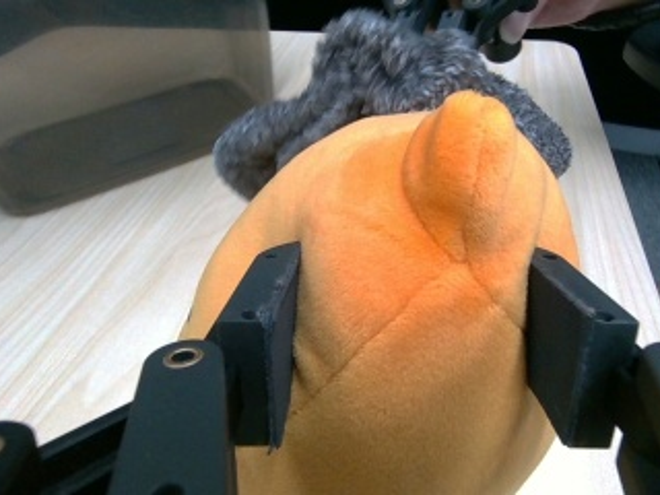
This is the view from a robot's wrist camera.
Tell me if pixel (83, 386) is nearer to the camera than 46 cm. yes
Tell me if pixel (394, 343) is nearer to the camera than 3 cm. no
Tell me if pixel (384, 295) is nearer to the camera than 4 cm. no
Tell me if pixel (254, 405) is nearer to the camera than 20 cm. yes
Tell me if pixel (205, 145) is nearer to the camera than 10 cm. no
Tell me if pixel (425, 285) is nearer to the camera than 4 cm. no
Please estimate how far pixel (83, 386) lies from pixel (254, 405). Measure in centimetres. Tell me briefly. The straight-line distance between pixel (83, 386) and pixel (254, 405) is 17.1 cm.
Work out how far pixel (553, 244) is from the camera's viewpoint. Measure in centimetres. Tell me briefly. The range from the camera to pixel (553, 244) is 9.4 cm.
